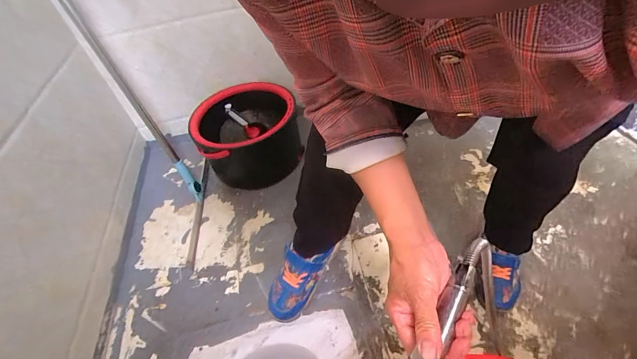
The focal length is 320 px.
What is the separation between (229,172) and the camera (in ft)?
3.10

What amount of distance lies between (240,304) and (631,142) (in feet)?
4.67

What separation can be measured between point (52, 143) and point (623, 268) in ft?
4.74

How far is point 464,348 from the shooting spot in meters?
0.29

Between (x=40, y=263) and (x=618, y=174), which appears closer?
(x=40, y=263)

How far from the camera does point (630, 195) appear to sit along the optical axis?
1.01 meters

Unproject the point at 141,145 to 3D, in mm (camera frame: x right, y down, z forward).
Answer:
(-583, -111, 1049)

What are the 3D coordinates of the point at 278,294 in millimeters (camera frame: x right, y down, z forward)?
(-90, 256, 710)

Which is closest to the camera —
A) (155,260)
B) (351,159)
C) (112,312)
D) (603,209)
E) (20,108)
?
(351,159)

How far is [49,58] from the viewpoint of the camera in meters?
0.75

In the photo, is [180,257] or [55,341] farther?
[180,257]

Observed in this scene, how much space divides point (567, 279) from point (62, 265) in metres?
1.21

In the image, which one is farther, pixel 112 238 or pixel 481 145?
pixel 481 145

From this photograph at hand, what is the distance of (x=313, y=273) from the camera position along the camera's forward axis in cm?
70.2

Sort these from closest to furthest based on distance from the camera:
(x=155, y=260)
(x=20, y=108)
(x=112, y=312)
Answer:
1. (x=20, y=108)
2. (x=112, y=312)
3. (x=155, y=260)

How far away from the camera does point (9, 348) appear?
548mm

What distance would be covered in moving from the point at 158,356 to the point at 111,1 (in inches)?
34.05

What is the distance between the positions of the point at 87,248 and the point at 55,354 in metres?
0.22

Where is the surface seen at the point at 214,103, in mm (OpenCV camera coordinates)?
(-317, -231, 973)

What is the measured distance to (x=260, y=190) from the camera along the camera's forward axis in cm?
94.1

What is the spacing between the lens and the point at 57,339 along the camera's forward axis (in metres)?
0.59

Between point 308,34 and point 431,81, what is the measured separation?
0.328 feet

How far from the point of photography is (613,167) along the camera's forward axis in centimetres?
107.5
